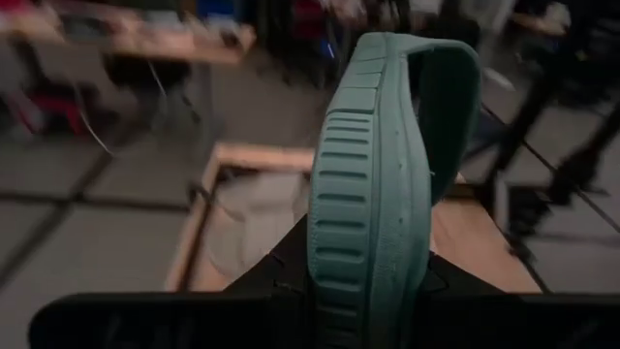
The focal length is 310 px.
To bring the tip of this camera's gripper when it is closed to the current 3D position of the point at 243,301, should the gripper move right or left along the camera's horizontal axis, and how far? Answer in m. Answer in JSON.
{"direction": "left", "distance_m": 0.018}

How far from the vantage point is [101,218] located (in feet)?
5.759

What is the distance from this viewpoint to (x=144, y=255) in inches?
63.14

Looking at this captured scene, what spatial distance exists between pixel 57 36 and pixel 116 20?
0.466 m

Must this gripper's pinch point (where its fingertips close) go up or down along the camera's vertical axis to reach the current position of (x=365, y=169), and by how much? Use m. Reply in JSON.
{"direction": "up", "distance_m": 0.021}

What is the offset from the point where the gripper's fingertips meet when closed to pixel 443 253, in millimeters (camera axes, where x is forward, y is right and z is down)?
(617, 295, 158)

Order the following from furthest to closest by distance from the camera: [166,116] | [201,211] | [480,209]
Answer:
[166,116] > [480,209] > [201,211]

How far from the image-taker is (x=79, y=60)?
8.603 feet

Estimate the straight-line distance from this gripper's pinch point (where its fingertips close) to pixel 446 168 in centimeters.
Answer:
6.3

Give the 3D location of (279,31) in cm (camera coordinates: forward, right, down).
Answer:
(397.3, -41.4, -185.2)

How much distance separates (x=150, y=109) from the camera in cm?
254.9

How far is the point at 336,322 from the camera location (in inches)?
2.57

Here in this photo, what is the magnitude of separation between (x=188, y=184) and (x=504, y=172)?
1.831 m

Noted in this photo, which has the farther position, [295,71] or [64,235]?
[295,71]

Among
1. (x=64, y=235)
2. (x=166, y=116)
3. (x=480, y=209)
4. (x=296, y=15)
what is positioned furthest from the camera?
(x=296, y=15)

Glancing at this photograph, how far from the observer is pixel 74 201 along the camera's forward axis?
6.027ft

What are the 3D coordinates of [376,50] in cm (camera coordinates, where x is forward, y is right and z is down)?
(9.3, 1.9, -3.7)

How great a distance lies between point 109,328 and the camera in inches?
1.38

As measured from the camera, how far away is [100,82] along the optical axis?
8.257 ft

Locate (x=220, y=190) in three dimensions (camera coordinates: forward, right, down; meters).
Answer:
(0.792, -0.231, 0.034)

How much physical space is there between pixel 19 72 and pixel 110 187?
110.0 centimetres

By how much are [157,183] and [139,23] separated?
1084 mm

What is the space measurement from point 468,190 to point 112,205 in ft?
6.230

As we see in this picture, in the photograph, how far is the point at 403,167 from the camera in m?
0.067

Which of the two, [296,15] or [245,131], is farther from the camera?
[296,15]

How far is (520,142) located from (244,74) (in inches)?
137.66
